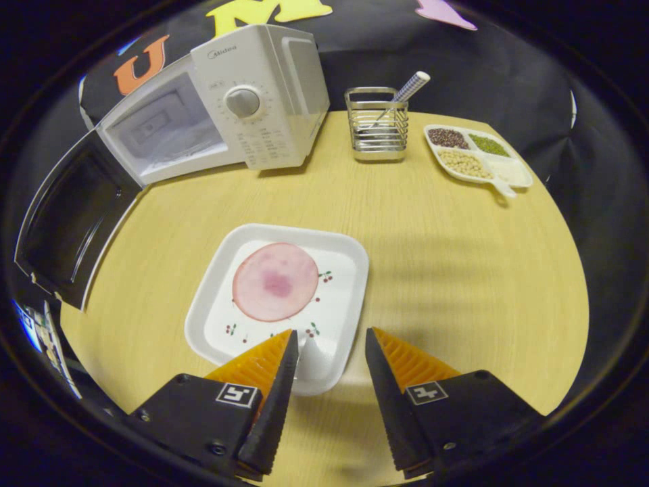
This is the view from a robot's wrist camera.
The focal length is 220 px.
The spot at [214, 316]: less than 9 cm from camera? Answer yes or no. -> No
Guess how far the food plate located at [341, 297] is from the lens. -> Approx. 17.2 cm
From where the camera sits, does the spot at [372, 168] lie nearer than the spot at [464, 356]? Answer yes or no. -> No
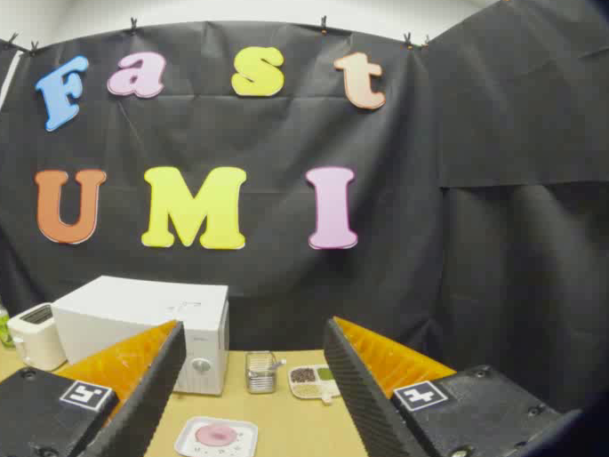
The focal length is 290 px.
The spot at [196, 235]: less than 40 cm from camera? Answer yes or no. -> No
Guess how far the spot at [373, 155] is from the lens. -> Approx. 93.6 cm
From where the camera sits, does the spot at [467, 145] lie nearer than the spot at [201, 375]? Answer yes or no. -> No
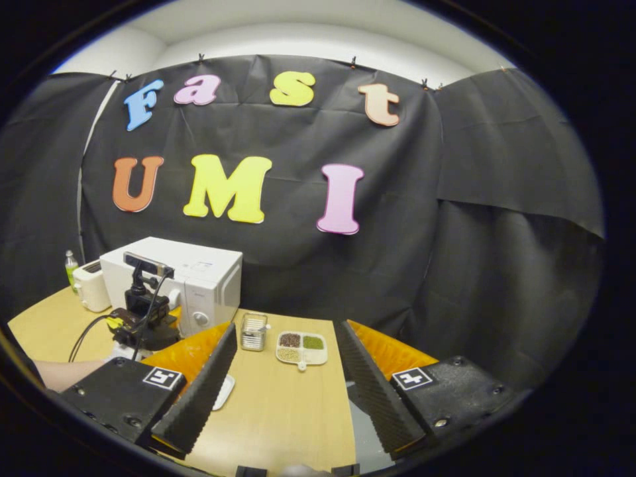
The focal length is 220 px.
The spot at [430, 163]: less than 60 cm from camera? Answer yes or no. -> No
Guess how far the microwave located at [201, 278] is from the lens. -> Approx. 46.2 cm
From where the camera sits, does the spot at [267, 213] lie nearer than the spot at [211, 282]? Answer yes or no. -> No
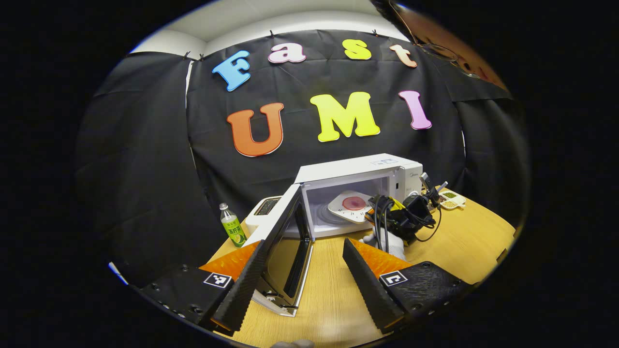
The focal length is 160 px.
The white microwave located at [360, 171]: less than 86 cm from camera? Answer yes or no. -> Yes
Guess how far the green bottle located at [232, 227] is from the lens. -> Approx. 43.7 cm
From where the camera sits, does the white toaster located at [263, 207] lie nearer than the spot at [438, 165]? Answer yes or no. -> Yes
